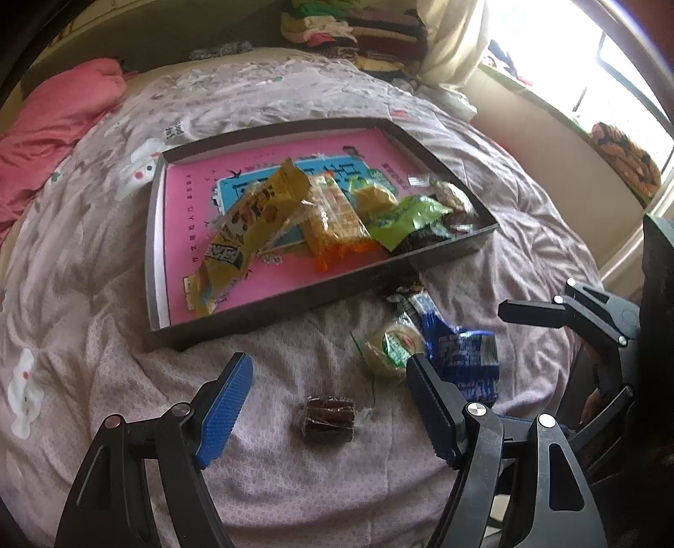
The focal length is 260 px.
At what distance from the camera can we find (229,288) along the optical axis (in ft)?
0.536

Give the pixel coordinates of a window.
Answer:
[568, 50]

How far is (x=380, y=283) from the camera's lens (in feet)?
0.634

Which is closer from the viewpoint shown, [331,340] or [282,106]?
[331,340]

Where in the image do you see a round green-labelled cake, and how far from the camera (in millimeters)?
[394, 345], 159 millimeters

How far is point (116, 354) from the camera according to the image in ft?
0.405

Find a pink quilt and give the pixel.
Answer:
(55,139)

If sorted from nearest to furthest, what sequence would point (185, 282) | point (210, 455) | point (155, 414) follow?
1. point (210, 455)
2. point (155, 414)
3. point (185, 282)

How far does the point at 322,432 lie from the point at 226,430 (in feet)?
0.228

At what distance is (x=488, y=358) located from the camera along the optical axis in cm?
15.8

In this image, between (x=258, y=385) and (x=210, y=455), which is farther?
(x=258, y=385)

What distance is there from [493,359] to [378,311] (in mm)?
95

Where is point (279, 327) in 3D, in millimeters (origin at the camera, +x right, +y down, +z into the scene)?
(-35, 26, 170)

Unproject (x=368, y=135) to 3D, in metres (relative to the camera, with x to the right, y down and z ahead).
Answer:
(0.050, -0.209, 0.308)

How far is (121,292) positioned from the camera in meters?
0.156

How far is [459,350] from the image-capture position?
151 millimetres

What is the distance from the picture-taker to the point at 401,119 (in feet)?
1.299

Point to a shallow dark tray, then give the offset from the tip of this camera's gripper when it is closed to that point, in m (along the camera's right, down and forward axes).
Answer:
(155,252), offset (-0.137, -0.063, 0.038)

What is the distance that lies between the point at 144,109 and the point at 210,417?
674mm

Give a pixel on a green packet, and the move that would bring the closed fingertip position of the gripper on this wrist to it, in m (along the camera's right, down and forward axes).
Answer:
(404, 219), offset (0.055, -0.087, 0.057)

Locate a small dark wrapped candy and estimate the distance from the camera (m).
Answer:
(329,417), 0.134 m

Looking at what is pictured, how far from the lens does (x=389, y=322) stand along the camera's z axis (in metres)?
0.174

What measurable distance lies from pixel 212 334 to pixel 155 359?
0.043 metres
